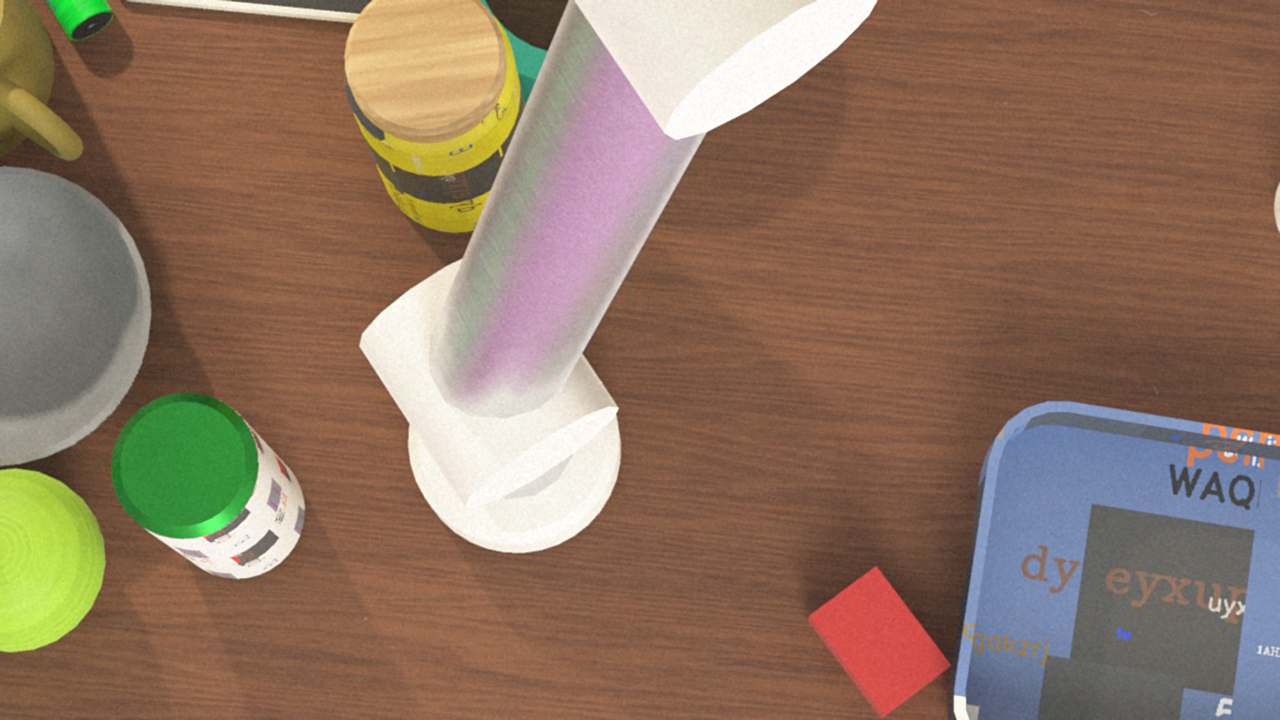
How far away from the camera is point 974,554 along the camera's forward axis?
1157 millimetres

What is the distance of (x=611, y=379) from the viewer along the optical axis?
1207 mm

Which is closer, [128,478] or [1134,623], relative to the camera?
[128,478]

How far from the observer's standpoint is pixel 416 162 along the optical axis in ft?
3.621

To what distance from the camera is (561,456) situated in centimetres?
105.3

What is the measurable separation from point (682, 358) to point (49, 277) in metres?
0.259

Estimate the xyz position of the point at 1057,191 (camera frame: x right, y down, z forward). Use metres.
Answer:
(0.170, -0.068, 1.218)

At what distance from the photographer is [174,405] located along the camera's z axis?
1.073 meters

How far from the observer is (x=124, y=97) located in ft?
4.047

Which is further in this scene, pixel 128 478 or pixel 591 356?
pixel 591 356

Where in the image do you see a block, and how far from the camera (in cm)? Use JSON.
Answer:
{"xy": [878, 642], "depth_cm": 116.5}

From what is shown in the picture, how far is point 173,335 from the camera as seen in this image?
1.215 meters

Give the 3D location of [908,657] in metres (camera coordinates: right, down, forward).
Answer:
(0.104, 0.116, 1.164)

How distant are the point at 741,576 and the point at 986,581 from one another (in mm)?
97

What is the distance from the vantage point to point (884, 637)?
116.5 centimetres

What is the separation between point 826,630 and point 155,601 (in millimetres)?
267

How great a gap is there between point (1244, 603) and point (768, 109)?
0.276 metres

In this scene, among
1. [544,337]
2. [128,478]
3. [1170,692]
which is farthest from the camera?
[1170,692]
